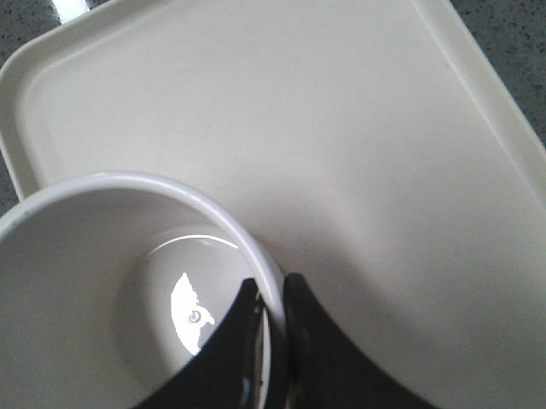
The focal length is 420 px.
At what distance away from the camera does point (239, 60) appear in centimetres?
20.6

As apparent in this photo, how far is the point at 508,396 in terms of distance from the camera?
168 mm

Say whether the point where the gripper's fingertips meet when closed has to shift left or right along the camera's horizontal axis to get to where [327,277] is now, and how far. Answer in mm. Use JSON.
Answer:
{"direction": "right", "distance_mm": 22}

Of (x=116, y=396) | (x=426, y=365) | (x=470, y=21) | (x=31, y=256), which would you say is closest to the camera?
(x=31, y=256)

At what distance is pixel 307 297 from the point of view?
9.9cm

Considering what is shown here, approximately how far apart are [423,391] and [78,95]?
21.0 cm

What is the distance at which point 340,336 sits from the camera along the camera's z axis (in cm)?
8.1

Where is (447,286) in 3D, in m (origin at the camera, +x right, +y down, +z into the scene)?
(0.072, 0.039, 0.178)

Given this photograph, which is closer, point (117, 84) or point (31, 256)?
point (31, 256)

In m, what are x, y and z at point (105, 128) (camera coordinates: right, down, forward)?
(-0.084, -0.033, 0.208)

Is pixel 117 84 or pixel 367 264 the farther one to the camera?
pixel 117 84

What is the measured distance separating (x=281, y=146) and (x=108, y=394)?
0.120 meters

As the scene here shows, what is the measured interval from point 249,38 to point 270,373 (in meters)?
0.164

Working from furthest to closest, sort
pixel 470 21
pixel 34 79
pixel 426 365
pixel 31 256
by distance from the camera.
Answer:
pixel 34 79
pixel 470 21
pixel 426 365
pixel 31 256

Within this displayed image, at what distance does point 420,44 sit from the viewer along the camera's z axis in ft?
0.644

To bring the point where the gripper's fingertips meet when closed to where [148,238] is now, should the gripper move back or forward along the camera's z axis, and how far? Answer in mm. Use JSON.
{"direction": "forward", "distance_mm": 34}

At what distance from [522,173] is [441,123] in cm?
4.0

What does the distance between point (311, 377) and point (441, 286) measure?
0.409 feet

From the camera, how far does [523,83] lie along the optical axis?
7.47 inches

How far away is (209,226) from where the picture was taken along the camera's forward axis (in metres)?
0.159

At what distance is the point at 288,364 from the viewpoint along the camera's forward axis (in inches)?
3.72

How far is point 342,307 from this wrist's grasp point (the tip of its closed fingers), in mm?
72

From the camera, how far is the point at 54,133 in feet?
0.690

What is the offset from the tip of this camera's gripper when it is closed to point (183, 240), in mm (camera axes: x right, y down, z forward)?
(-37, -14, 46)

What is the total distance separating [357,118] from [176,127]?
8.7 cm

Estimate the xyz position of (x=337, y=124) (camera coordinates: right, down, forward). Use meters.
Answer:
(0.029, -0.033, 0.195)

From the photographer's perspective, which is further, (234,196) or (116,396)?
(234,196)
